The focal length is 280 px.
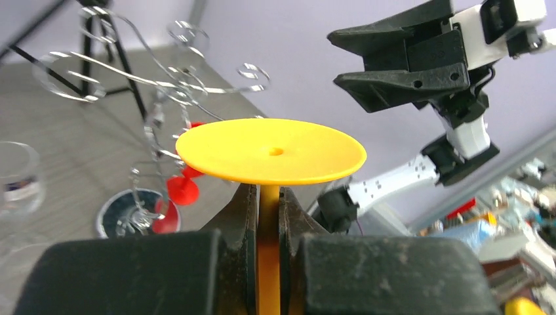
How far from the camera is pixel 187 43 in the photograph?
1048 mm

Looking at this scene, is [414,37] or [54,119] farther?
[54,119]

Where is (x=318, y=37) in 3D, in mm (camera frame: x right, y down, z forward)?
(117, -349, 819)

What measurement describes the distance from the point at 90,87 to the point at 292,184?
67.8cm

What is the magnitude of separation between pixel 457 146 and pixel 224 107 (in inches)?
24.55

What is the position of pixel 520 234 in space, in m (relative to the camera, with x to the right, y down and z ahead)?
(0.716, 0.226, 0.828)

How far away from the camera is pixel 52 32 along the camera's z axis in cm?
66.8

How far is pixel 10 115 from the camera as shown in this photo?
53.9cm

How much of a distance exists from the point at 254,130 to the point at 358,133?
0.782m

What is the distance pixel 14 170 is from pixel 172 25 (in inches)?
31.87

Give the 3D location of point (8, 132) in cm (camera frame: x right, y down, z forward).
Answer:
(-49.6, -4.6, 51.6)

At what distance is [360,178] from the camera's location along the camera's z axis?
0.924 meters

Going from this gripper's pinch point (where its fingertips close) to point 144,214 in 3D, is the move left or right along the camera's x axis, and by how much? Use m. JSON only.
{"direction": "left", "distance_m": 0.238}

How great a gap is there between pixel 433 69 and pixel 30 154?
16.80 inches

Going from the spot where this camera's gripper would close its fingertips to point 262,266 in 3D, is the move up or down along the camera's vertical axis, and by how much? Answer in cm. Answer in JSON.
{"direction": "down", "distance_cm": 2.3}

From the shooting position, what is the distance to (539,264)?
43.35 inches

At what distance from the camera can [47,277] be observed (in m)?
0.031

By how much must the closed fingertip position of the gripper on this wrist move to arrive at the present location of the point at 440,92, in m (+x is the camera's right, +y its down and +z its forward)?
(0.163, -0.082, 0.126)

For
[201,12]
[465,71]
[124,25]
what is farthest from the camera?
[201,12]

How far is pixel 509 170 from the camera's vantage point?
696 millimetres

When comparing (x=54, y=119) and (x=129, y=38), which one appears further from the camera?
(x=129, y=38)

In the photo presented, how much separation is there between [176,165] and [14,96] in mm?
343

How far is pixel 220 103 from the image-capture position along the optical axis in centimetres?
88.2

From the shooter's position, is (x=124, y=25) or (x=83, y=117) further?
(x=124, y=25)

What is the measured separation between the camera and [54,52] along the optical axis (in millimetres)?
696

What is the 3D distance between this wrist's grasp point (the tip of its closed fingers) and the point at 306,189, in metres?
0.667

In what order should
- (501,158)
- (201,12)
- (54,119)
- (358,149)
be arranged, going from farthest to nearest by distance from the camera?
(201,12) > (501,158) > (54,119) > (358,149)
